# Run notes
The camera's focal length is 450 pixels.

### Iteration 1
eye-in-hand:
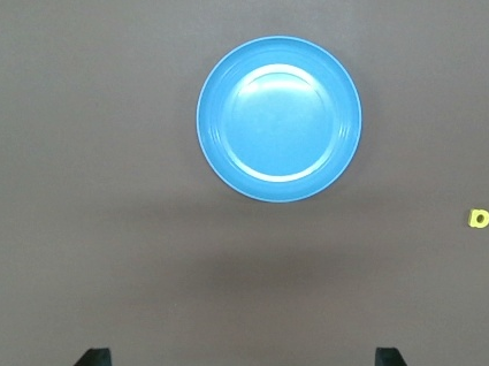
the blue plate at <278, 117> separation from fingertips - 41.6 cm

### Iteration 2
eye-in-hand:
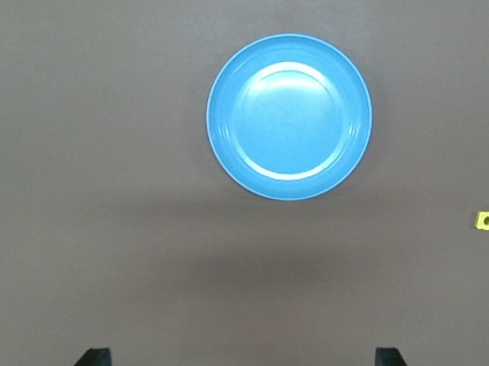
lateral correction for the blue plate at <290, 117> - right
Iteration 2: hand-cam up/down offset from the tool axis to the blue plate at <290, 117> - 11.6 cm up
